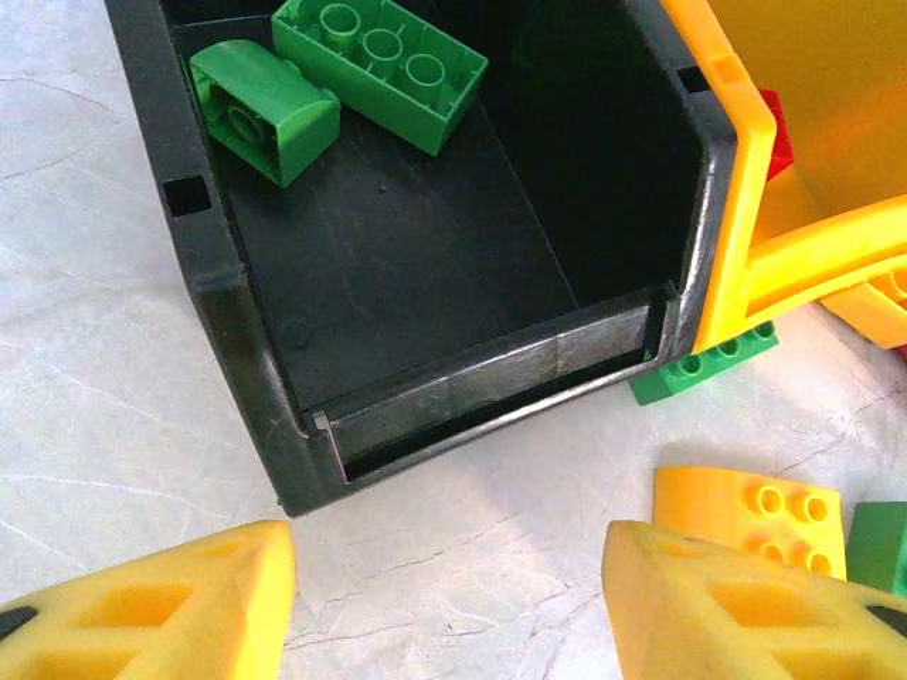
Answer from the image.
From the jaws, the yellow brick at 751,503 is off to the right as seen in the photo.
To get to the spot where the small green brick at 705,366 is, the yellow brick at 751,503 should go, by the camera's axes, 0.8 cm to the left, 4.0 cm up and 1.3 cm forward.
